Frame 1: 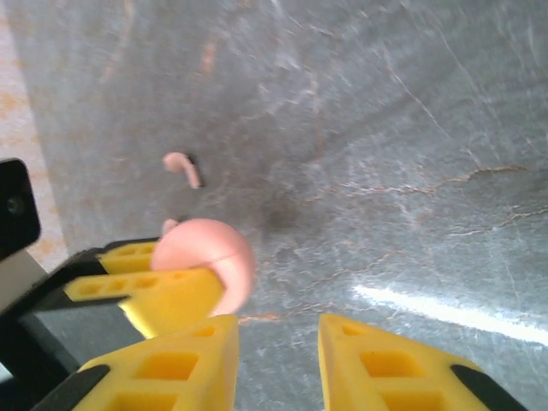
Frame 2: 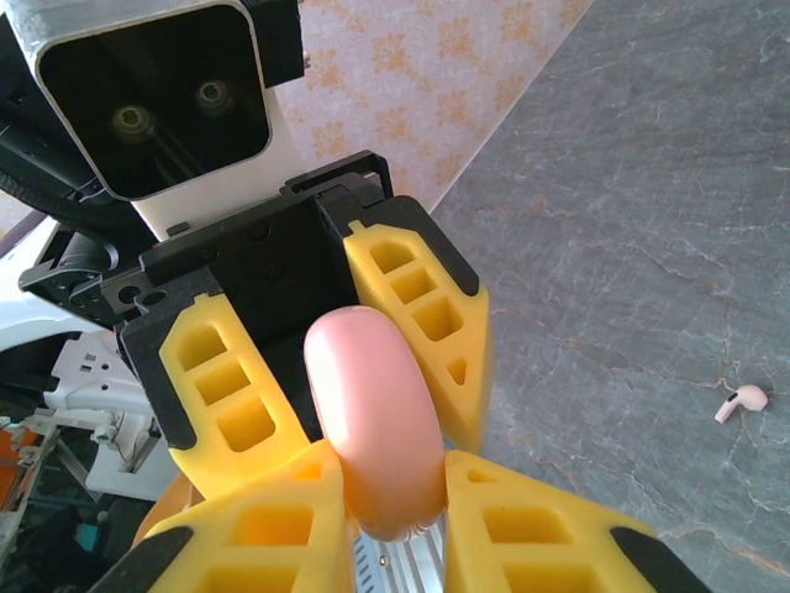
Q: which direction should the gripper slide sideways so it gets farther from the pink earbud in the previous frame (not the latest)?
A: Right.
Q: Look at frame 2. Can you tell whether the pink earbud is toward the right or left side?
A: Right.
